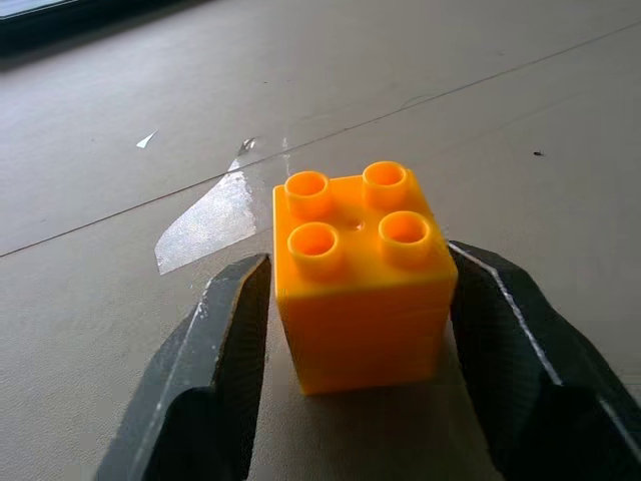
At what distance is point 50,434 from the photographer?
97 millimetres

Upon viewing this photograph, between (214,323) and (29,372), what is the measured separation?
80 millimetres

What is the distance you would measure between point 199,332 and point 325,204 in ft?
0.124

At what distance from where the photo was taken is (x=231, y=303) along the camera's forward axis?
0.072m

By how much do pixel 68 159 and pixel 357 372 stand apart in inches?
6.56

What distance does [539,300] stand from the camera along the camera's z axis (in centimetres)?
6.7

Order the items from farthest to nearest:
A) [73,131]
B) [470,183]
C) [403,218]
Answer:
[73,131] > [470,183] > [403,218]

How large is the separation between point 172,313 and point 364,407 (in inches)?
2.46

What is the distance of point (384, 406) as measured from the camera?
90 millimetres

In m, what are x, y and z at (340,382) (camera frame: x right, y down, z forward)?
(0.005, 0.033, 0.092)

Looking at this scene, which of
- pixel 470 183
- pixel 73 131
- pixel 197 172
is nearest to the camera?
pixel 470 183

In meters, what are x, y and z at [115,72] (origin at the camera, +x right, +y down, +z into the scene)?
(-0.126, -0.104, 0.240)

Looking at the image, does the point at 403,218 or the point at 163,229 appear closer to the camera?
the point at 403,218

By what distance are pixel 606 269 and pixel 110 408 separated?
5.37 inches

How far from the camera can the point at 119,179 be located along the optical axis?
0.165 m

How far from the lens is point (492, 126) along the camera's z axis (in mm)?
158

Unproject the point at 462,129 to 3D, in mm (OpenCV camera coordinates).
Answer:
(57, -45, 159)

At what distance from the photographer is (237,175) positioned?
15.7 cm

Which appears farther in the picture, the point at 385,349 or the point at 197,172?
the point at 197,172

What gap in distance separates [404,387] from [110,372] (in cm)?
7.8

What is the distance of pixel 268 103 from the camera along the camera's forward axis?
0.629 feet

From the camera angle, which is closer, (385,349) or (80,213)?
(385,349)

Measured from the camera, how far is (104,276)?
130 mm
